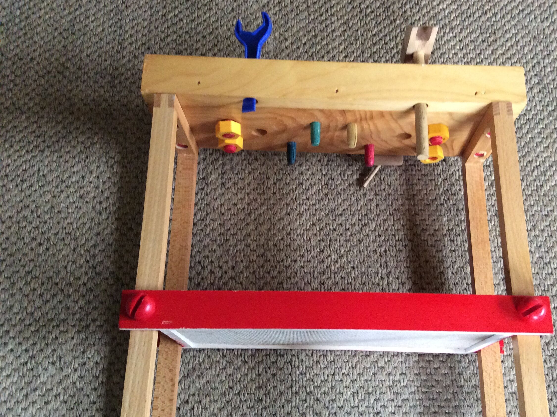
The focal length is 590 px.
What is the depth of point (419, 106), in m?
0.725
